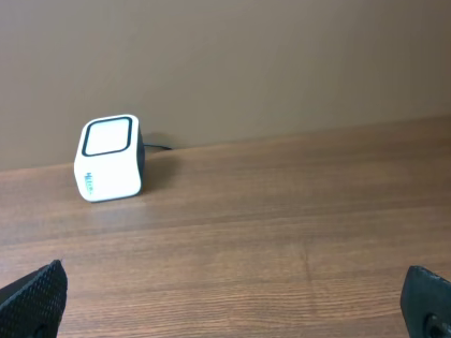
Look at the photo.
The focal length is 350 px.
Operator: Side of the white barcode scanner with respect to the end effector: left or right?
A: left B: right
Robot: A
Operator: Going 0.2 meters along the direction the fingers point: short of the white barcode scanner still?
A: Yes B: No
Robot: A
